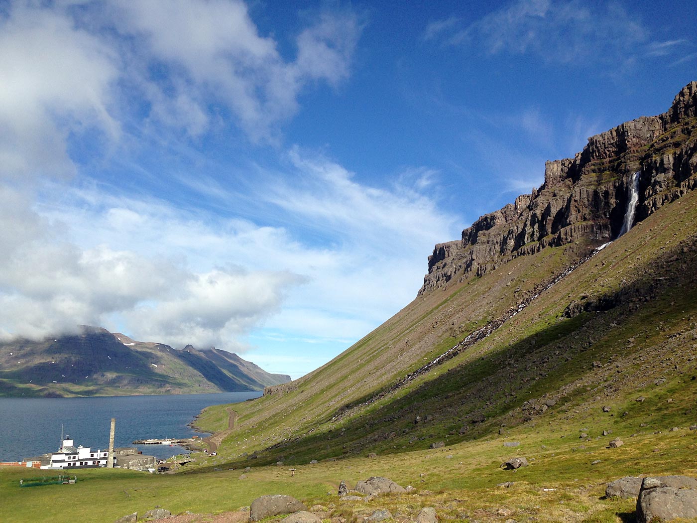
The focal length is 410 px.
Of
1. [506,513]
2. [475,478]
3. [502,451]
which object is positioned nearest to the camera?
[506,513]

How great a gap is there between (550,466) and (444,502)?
1689cm

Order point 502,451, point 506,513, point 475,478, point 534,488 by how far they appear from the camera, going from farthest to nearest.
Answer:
point 502,451
point 475,478
point 534,488
point 506,513

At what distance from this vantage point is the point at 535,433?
6056cm

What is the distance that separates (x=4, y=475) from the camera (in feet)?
255

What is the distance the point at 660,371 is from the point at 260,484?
61410 millimetres

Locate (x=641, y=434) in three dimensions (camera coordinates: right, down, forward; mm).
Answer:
(34108, 20082, 48125)

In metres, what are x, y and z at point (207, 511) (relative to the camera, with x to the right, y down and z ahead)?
(-17.23, 30.59, 50.66)

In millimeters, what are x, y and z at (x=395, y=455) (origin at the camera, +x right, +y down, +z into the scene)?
(8255, 34301, 73312)

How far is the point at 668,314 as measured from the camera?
7500 cm

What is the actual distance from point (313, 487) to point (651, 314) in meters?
69.9

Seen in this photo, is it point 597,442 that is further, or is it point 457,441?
point 457,441

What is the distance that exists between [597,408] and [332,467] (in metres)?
42.6

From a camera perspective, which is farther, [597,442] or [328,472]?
[328,472]

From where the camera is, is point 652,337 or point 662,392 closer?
point 662,392

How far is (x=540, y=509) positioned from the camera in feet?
95.2

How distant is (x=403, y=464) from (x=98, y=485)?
53283 mm

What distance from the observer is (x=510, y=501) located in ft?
106

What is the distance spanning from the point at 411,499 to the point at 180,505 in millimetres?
35358

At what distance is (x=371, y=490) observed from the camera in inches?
1603

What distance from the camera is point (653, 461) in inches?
1470

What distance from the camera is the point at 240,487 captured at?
60.8 meters

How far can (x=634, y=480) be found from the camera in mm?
29000
